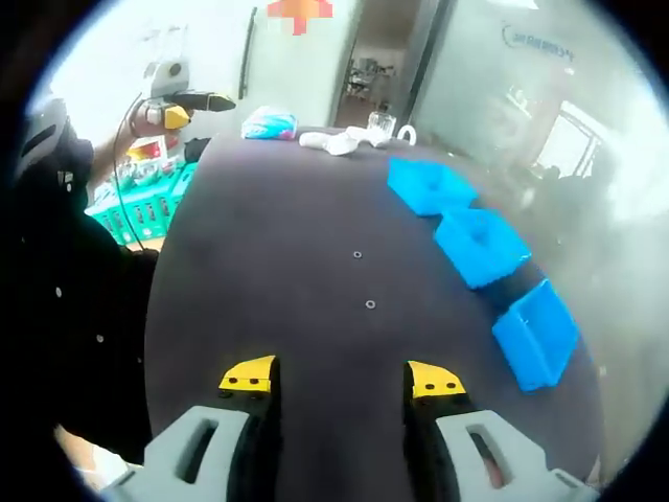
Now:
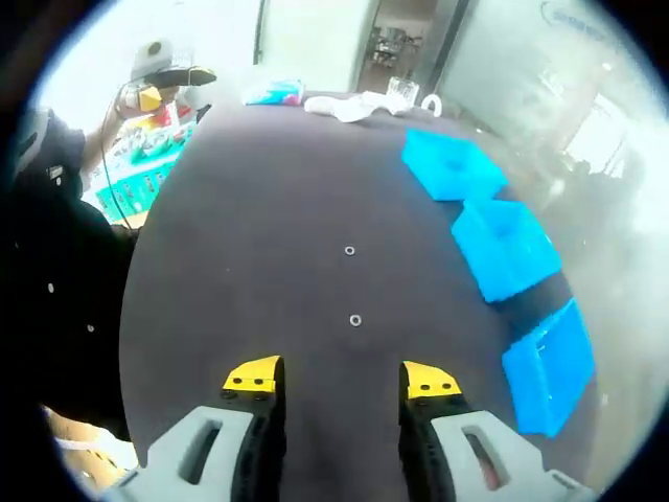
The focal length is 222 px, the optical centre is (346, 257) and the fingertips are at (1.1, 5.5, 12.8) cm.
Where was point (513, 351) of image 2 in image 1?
[501, 324]
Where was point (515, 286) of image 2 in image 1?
[493, 273]
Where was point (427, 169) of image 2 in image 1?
[409, 190]
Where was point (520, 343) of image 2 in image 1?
[505, 316]
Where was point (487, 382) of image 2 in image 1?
[485, 361]
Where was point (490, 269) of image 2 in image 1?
[470, 263]
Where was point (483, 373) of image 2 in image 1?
[479, 354]
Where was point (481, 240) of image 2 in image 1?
[459, 241]
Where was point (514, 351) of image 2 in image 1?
[502, 324]
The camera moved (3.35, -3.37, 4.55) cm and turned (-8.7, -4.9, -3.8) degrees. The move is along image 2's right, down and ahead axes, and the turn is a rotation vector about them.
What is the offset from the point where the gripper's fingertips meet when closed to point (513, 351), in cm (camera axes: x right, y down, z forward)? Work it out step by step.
Same point in image 1: (501, 324)
Lens distortion: too large to triangulate
Depth ≈ 17.0 cm
Right of the camera ≈ 17.8 cm
Down from the camera ≈ 10.0 cm
Offset = (right, down, depth) - fingertips = (17.8, 10.0, 17.0) - (1.1, 5.5, 12.8) = (16.7, 4.5, 4.2) cm
Would closing now pinch that exact spot? no
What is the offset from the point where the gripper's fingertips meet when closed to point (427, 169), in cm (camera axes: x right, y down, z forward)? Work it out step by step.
Same point in image 1: (409, 190)
Lens distortion: too large to triangulate
Depth ≈ 28.8 cm
Right of the camera ≈ 11.6 cm
Down from the camera ≈ -12.7 cm
Offset = (right, down, depth) - fingertips = (11.6, -12.7, 28.8) - (1.1, 5.5, 12.8) = (10.5, -18.2, 16.0) cm
Would closing now pinch that exact spot? no
